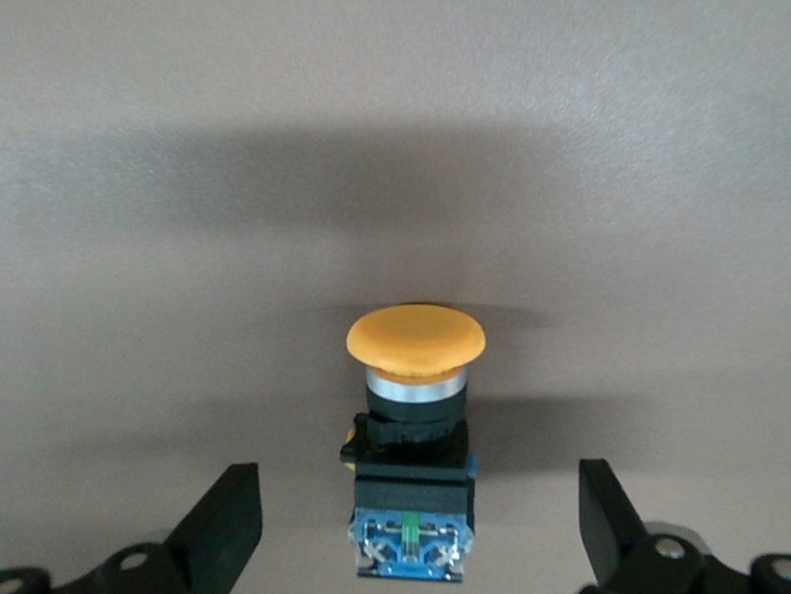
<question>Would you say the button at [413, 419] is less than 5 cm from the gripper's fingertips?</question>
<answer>yes</answer>
